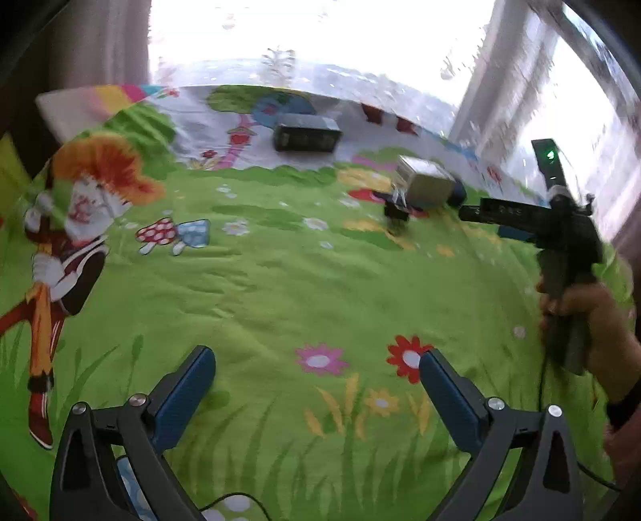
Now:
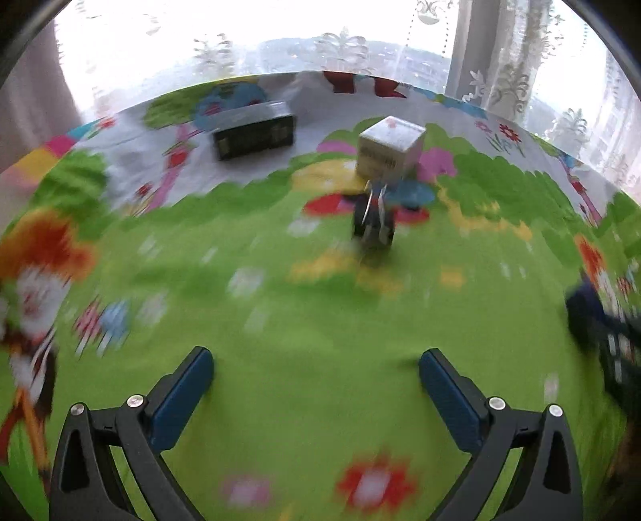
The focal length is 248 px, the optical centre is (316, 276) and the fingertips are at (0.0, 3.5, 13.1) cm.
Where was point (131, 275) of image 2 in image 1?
[207, 207]
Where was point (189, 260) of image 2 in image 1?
[265, 205]
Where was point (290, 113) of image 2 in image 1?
[338, 129]
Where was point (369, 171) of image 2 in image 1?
[395, 183]
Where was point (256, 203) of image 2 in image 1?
[313, 183]
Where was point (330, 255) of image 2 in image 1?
[369, 221]
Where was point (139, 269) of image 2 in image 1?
[216, 203]
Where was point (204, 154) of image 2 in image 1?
[264, 141]
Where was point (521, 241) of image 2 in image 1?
[493, 245]
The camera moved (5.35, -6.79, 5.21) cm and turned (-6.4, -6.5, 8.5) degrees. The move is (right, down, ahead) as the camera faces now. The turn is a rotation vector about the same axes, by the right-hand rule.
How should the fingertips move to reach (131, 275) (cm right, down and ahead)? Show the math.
Match in image 1: (207, 207)
Lens distortion: too large to triangulate
Estimated depth ≈ 14.1 cm
Right of the camera ≈ -13.2 cm
Down from the camera ≈ 0.0 cm
From the fingertips = (right, down, depth) - fingertips = (-13.2, 0.0, 14.1) - (0.0, 3.5, 13.1) = (-13.2, -3.5, 1.0) cm
If I closed now, would that point be between the fingertips? no
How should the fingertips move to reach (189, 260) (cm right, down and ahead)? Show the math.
Match in image 1: (265, 205)
Lens distortion: too large to triangulate
Estimated depth ≈ 14.8 cm
Right of the camera ≈ -8.3 cm
Down from the camera ≈ -1.0 cm
From the fingertips = (right, down, depth) - fingertips = (-8.3, -1.0, 14.8) - (0.0, 3.5, 13.1) = (-8.3, -4.5, 1.7) cm
If I closed now, would that point be between the fingertips? no
